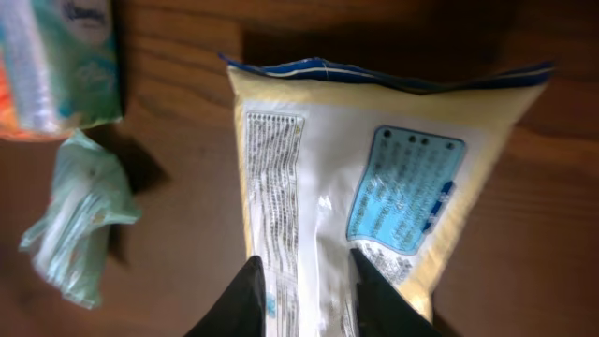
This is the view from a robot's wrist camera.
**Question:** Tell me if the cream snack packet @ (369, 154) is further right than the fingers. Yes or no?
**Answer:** Yes.

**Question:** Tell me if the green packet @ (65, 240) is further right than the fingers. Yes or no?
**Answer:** No.

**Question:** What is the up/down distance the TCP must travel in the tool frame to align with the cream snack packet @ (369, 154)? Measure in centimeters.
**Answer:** Up: 2.5 centimetres.

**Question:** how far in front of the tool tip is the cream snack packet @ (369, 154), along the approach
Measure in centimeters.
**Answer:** Approx. 4.1 centimetres.

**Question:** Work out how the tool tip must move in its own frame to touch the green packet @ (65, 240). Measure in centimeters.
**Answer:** Left: 14.9 centimetres, then down: 5.2 centimetres, then forward: 8.4 centimetres.

